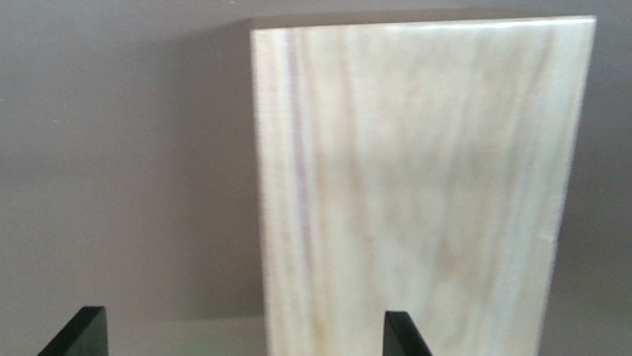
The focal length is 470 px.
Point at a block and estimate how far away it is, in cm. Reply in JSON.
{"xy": [415, 135], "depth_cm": 37.2}
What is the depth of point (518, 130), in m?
0.376
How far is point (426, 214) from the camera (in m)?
0.395
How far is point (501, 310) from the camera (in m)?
0.431
